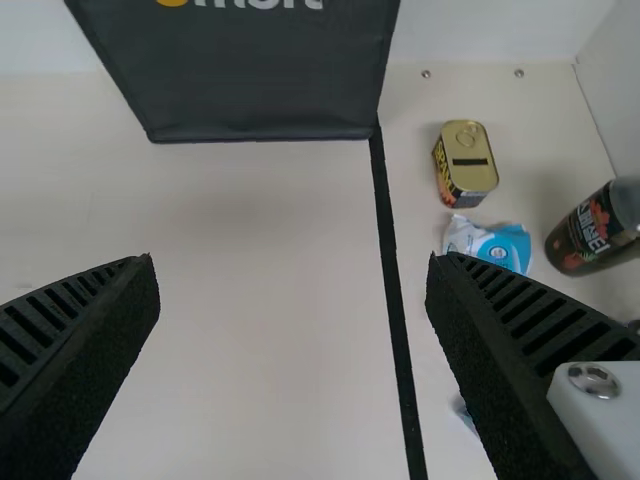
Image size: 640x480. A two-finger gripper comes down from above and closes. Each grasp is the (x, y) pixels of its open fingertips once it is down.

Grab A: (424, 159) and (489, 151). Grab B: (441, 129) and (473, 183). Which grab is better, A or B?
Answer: A

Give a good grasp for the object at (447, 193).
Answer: [[433, 188], [496, 192]]

